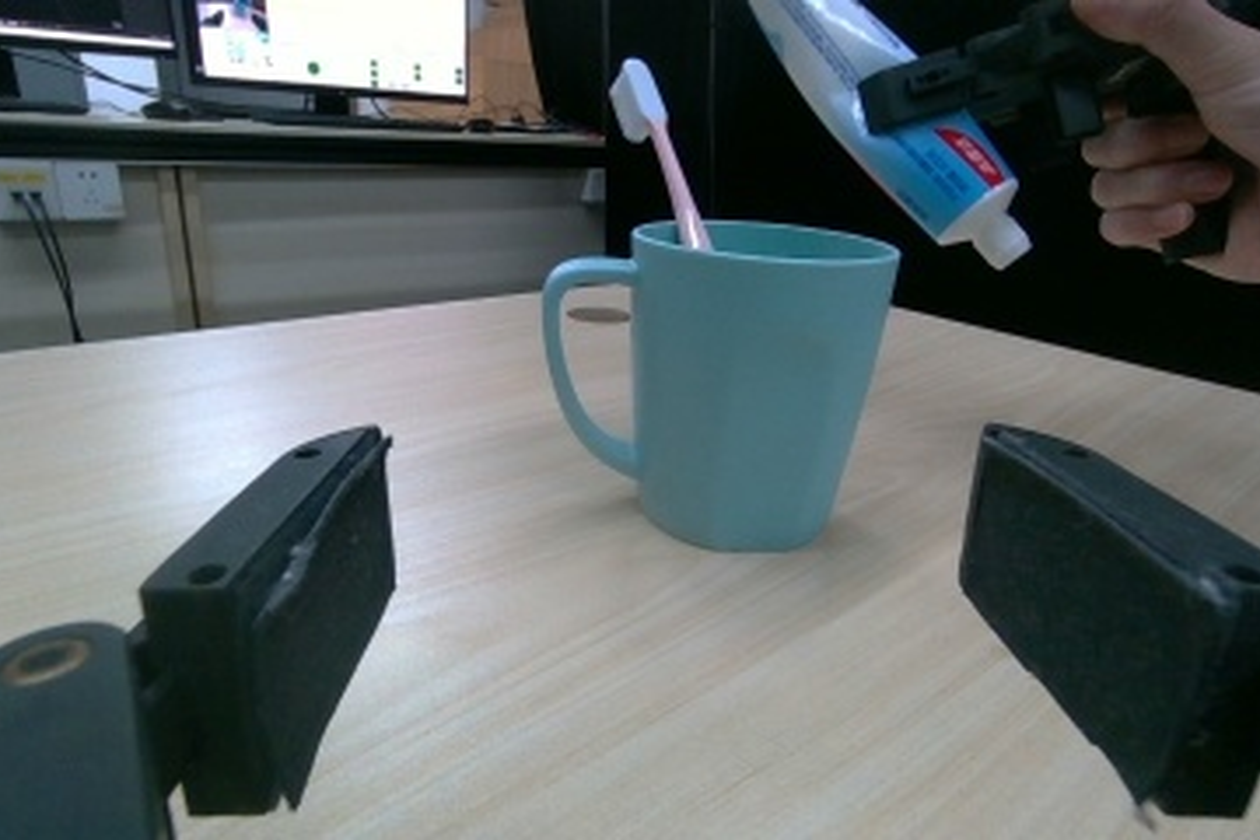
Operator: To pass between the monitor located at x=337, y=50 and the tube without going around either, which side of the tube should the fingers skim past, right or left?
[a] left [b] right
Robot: [a] left
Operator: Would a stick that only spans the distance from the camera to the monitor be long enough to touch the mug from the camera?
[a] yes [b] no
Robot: [a] yes
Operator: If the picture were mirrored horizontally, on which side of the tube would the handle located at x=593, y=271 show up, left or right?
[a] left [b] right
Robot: [b] right
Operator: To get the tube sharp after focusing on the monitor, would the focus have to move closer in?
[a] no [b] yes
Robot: [b] yes
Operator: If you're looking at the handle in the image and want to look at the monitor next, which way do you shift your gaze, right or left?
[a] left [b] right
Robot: [a] left
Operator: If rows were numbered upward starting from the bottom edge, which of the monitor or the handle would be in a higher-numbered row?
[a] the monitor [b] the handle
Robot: [a] the monitor
